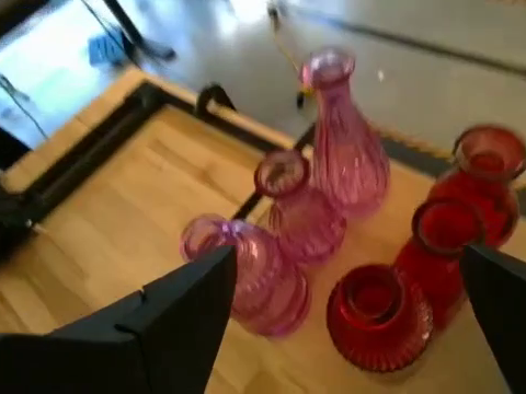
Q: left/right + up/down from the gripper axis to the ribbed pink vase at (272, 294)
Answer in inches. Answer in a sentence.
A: The sideways and vertical offset from the gripper's axis to the ribbed pink vase at (272, 294) is 1.6 inches left and 3.4 inches down.
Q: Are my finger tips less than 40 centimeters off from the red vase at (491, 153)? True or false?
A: True
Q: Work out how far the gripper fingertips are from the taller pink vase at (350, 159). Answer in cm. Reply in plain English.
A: Straight-line range from the fingertips to the taller pink vase at (350, 159): 17.7 centimeters.
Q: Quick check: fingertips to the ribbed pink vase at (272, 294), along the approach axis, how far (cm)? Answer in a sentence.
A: The fingertips would draw level with the ribbed pink vase at (272, 294) after a forward move of 9.9 centimeters.
